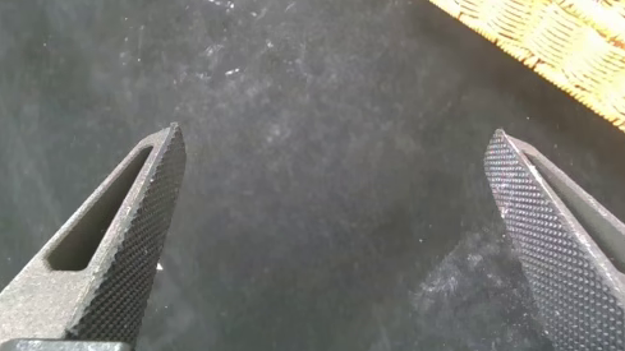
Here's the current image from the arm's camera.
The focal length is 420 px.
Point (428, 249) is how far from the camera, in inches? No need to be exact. Roughly 10 inches.
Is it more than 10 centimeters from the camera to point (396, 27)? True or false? true
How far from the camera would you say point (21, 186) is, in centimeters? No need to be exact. Around 33 centimeters.
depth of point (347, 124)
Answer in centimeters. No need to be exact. The camera is 28 centimeters from point (347, 124).
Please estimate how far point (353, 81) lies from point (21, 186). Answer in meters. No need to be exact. Somewhere around 0.28 meters.
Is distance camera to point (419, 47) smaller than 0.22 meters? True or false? false
